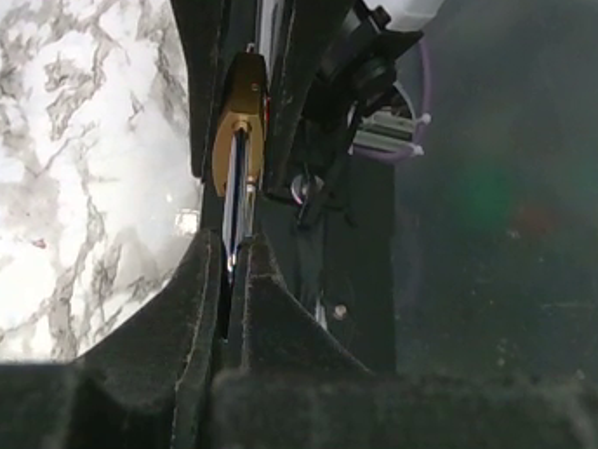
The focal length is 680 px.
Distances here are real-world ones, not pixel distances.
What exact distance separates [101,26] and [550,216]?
43.2 centimetres

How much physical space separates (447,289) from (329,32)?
0.44m

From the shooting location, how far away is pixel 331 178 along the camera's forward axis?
0.55 metres

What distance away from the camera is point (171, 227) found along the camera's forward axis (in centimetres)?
49.4

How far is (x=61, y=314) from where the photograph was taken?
1.454ft

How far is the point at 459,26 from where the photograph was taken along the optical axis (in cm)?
68.9

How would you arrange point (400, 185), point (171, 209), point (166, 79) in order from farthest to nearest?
point (400, 185) > point (166, 79) > point (171, 209)

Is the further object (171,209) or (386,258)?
(386,258)

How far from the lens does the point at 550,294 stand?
60.5 cm

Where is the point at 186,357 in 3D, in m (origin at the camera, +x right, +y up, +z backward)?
(-0.014, -0.016, -0.083)

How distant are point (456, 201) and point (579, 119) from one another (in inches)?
7.92

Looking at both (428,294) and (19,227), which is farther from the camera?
(428,294)

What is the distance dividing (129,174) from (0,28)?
0.15 m

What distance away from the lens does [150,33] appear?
21.53 inches

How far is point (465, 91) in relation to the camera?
0.66 m

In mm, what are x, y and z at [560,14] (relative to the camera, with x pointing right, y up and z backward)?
(294, 236, -760)

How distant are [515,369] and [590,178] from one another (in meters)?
0.23

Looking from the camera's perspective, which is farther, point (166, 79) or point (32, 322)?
point (166, 79)

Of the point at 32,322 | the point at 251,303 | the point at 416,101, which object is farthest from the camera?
the point at 416,101

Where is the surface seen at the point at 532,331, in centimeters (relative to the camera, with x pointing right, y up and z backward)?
(19.3, -8.7, -58.3)

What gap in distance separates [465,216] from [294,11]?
1.559 ft

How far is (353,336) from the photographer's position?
51.6cm

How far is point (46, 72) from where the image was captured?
499mm
